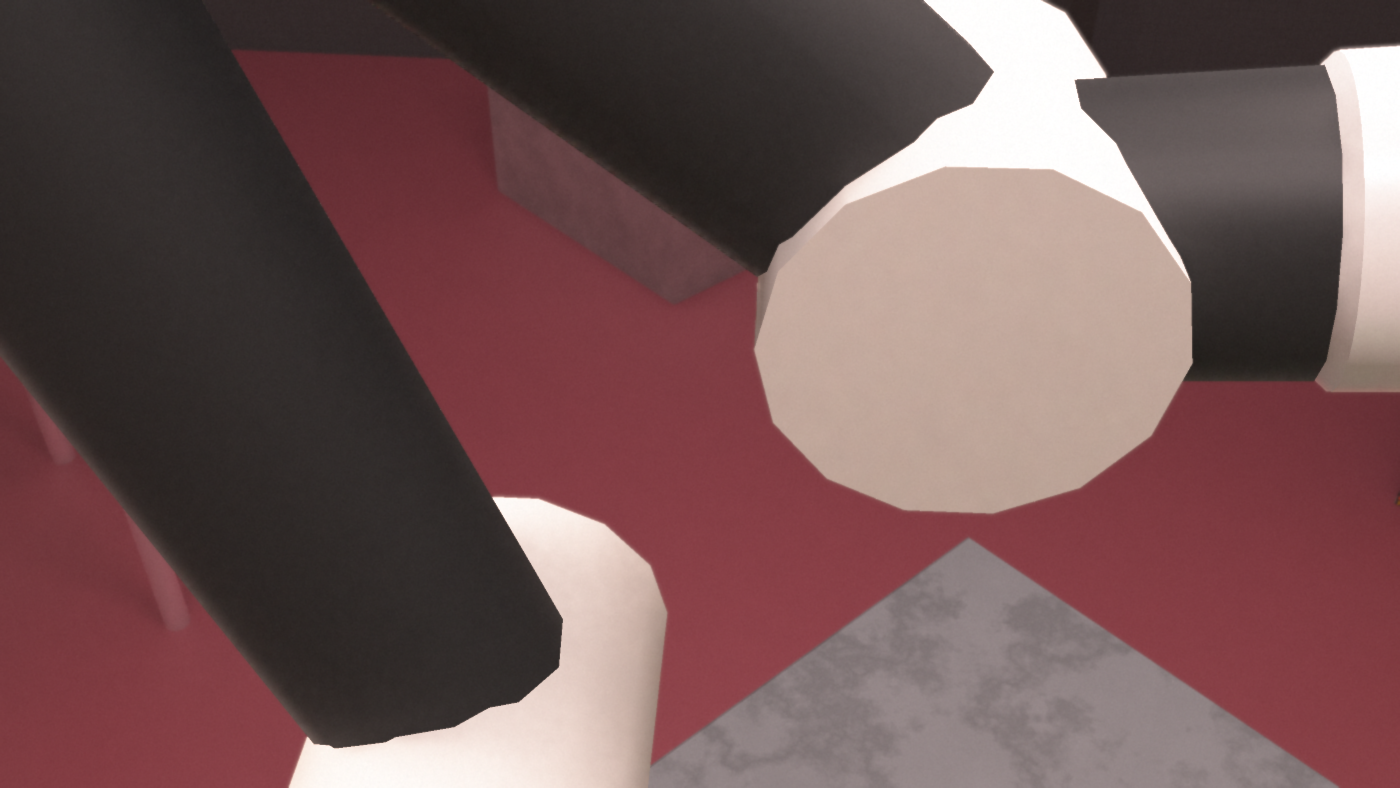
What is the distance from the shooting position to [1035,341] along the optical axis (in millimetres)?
244

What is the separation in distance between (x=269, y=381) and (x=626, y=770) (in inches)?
4.82

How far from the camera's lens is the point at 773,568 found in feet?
5.342

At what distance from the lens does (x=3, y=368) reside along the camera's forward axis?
1944 mm

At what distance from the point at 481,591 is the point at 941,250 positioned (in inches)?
4.56

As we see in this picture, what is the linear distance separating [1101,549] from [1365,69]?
1487 millimetres

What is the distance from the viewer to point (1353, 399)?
1895 mm

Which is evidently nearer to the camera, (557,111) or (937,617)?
(557,111)

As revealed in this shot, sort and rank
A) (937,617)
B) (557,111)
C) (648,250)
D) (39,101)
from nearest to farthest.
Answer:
1. (39,101)
2. (557,111)
3. (937,617)
4. (648,250)

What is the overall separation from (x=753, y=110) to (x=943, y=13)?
74 mm

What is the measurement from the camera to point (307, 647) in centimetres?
25.8

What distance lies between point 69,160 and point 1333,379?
22.3 centimetres

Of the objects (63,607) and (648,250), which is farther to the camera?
(648,250)

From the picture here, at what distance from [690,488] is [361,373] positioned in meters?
1.505

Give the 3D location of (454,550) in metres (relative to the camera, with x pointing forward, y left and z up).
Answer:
(0.266, 0.049, -0.031)

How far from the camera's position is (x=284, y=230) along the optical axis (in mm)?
228

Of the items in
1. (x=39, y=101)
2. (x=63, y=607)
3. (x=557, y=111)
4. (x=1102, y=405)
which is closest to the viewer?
(x=39, y=101)

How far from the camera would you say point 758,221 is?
24.0cm

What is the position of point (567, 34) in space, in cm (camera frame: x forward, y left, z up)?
(21.0, 2.1, 5.7)

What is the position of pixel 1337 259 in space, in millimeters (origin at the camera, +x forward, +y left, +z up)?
(234, -112, 24)

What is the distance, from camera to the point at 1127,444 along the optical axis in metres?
0.257

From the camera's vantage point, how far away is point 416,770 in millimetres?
268
